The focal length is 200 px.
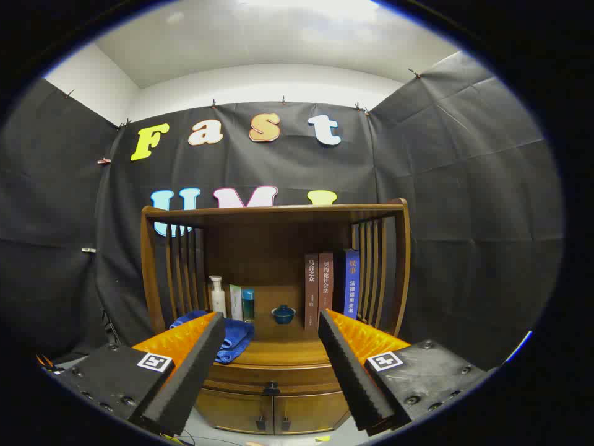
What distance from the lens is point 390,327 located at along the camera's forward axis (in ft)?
1.150

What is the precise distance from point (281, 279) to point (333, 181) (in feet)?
2.460

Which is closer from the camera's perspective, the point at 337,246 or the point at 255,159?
the point at 337,246

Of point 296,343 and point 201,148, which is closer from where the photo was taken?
point 296,343

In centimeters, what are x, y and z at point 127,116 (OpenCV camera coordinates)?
(-150.8, -118.2, 109.4)

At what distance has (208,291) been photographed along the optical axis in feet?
2.064

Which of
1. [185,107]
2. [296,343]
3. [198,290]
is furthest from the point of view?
[185,107]

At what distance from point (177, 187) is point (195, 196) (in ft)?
0.468

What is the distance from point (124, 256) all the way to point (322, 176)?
134.6cm

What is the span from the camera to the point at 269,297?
2.233 feet

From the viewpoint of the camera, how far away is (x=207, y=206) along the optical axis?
1036mm

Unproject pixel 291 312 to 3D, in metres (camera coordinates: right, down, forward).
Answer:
(-0.010, 0.314, 0.567)

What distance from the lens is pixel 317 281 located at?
1.720ft

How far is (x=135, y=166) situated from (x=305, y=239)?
124.4cm

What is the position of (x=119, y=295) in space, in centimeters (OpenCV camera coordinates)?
(-111.0, 52.1, 83.1)

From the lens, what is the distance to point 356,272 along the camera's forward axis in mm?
512

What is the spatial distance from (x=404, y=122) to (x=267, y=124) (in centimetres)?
92.5

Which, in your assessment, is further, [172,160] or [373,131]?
[373,131]

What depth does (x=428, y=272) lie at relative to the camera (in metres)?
0.788

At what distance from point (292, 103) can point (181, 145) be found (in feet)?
2.971

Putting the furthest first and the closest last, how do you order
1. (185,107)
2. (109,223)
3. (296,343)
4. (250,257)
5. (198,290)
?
(185,107), (109,223), (250,257), (198,290), (296,343)

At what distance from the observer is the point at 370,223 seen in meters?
0.559

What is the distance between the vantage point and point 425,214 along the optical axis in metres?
0.871
